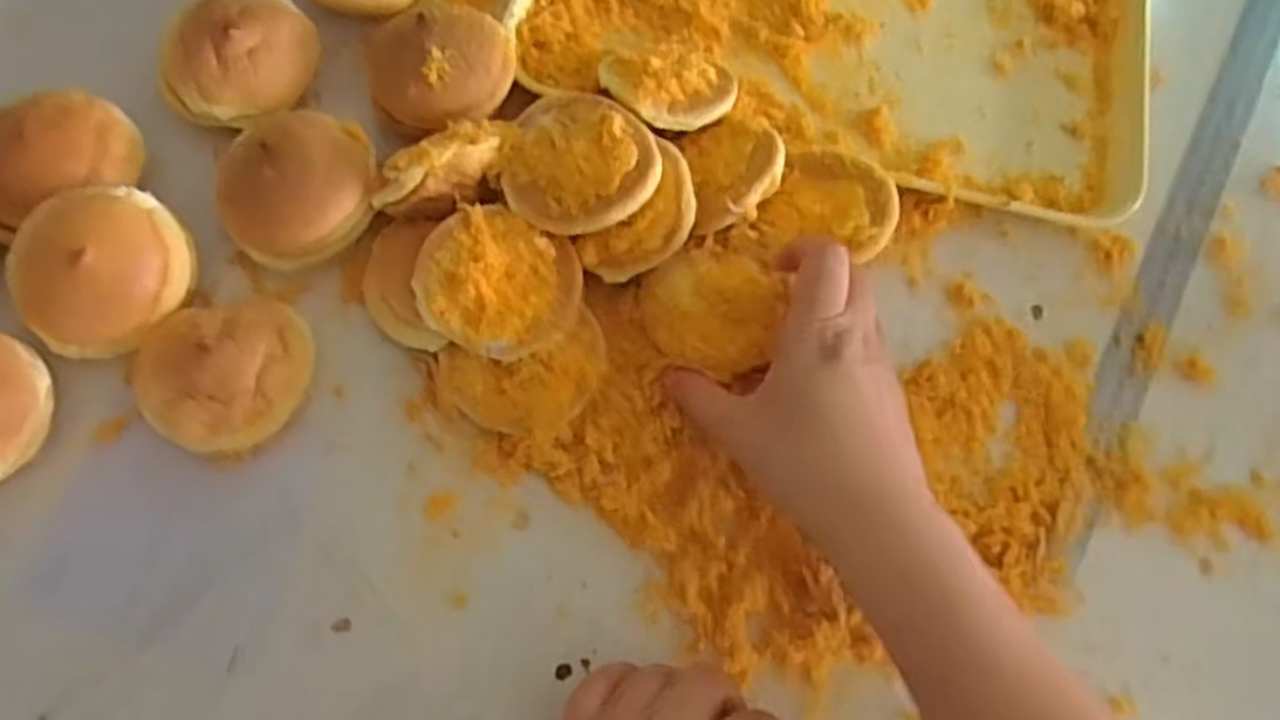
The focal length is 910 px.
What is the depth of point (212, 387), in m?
0.436
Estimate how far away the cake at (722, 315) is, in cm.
47.1
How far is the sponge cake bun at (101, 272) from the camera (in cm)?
45.0
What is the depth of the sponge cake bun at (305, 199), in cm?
48.4
